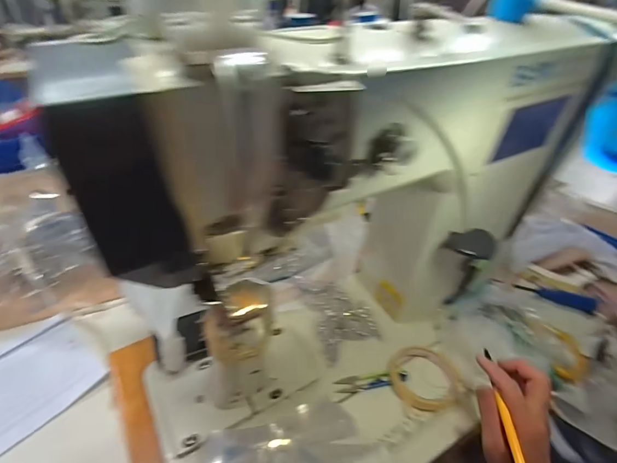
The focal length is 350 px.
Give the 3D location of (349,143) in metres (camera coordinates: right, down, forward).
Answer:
(0.031, -0.067, 0.268)

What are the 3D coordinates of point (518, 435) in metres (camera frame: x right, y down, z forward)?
(0.205, 0.199, 0.343)

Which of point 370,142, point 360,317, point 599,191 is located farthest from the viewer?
point 599,191

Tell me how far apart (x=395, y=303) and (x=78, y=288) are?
21.62 inches

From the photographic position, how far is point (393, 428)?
44.1cm

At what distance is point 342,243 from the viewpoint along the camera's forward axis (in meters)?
0.622

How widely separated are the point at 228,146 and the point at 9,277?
0.664 m

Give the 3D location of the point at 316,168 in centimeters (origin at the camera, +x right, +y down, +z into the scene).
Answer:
(0.5, -4.1, 23.1)

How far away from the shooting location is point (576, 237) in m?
0.666

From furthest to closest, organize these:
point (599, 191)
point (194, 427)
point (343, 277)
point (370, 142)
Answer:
1. point (599, 191)
2. point (343, 277)
3. point (194, 427)
4. point (370, 142)

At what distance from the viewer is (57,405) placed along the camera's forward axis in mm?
469

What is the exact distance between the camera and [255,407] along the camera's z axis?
17.79 inches

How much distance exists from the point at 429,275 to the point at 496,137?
226mm

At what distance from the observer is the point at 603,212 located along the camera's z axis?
30.23 inches

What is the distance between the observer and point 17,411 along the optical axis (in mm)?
461

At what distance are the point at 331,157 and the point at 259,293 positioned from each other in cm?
19.1

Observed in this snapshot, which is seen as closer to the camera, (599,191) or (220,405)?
(220,405)

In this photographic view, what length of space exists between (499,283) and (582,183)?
3.514 feet

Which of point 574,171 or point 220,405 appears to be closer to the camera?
point 220,405

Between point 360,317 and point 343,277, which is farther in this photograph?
point 343,277

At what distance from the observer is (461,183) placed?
0.380 meters

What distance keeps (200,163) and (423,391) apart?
1.440 ft

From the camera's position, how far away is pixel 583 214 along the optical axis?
31.44 inches
